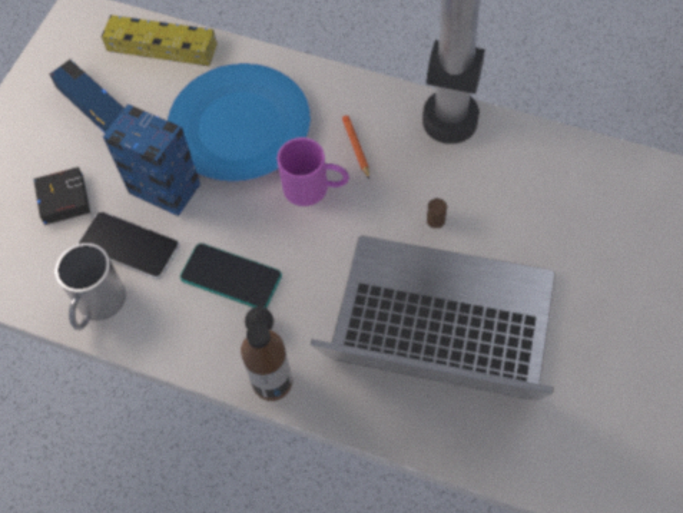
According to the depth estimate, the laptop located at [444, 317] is one hundred thirty-seven centimetres from the camera.
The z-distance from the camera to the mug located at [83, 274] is one hundred forty-one centimetres.
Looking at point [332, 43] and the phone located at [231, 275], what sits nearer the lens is the phone located at [231, 275].
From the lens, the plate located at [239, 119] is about one hundred fifty-five centimetres away.
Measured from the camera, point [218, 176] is one hundred forty-nine centimetres away.
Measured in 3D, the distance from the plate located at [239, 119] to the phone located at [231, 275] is twenty-nine centimetres.
